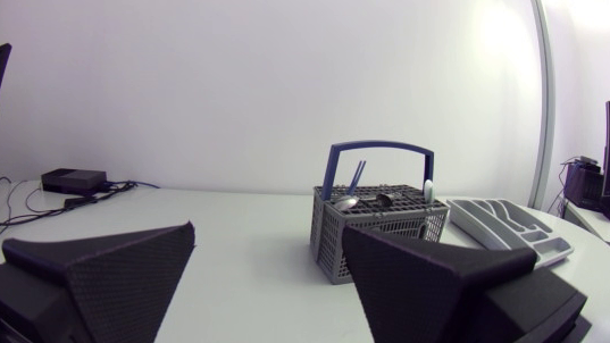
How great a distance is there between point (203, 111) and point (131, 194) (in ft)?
1.130

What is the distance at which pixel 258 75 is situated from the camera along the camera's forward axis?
2.379ft

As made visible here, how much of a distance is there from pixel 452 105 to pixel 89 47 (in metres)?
1.368

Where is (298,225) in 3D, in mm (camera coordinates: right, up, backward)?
(-14, -125, -590)

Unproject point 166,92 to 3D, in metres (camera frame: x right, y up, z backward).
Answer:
(-0.425, 0.246, -0.688)

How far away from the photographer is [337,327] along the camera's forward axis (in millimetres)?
284

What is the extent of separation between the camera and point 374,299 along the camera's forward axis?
0.241 feet

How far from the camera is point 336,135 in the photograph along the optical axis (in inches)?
31.68

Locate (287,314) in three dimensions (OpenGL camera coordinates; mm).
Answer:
(-18, -189, -303)

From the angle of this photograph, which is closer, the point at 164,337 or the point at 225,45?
the point at 164,337

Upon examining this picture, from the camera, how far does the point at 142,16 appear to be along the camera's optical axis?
0.612 m

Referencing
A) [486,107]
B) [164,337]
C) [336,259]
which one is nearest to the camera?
[164,337]

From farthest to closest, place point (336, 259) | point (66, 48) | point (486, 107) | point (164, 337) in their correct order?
point (486, 107)
point (66, 48)
point (336, 259)
point (164, 337)

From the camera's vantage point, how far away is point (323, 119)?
0.786 meters

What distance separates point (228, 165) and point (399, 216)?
55.7 centimetres

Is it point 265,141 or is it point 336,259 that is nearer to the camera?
point 336,259

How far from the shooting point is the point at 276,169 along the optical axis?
797 mm

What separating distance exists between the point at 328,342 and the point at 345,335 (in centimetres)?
2.5

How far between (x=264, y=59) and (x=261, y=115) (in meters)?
0.172

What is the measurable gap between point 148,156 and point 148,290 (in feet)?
2.647

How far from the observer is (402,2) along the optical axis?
739 mm

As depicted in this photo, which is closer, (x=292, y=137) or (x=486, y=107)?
(x=292, y=137)

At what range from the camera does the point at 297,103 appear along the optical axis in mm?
763
